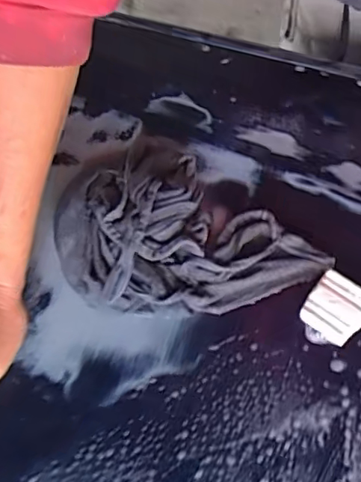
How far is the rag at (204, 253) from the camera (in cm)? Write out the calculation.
Endpoints: (57, 253), (333, 259)
Real size ~ 22.9 cm
Size in the image = sqrt((333 - 57)**2 + (259 - 253)**2) = 276 px
Focal length ~ 540 px
Distance from the camera = focal length * real size / size in the image = 540 * 22.9 / 276 = 44.8 cm
